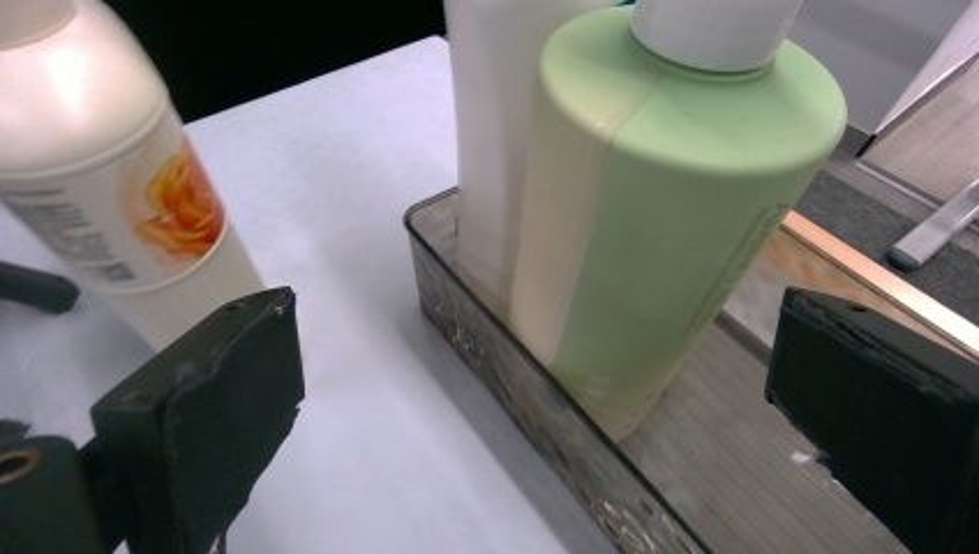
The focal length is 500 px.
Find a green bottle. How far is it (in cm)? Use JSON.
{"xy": [689, 125], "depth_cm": 11.1}
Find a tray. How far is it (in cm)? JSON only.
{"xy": [712, 483], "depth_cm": 24.6}
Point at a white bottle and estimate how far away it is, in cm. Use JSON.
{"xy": [107, 190], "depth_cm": 14.3}
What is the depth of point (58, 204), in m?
0.139
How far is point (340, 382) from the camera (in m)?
0.274
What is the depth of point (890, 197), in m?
1.313
